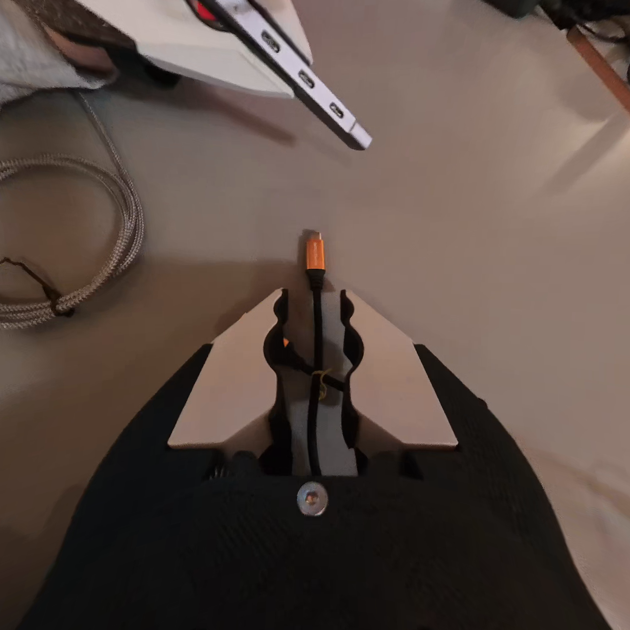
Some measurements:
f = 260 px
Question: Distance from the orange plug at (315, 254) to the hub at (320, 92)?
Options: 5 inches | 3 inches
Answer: 3 inches

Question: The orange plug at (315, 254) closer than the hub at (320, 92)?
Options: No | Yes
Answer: No

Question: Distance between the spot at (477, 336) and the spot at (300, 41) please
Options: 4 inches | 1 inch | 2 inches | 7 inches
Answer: 7 inches

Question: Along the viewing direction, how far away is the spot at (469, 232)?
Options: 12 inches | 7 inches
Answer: 7 inches

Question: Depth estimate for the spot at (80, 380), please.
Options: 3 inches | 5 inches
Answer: 5 inches

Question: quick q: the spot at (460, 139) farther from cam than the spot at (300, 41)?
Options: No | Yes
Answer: Yes

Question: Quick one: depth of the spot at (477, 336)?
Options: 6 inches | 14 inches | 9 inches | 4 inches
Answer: 6 inches

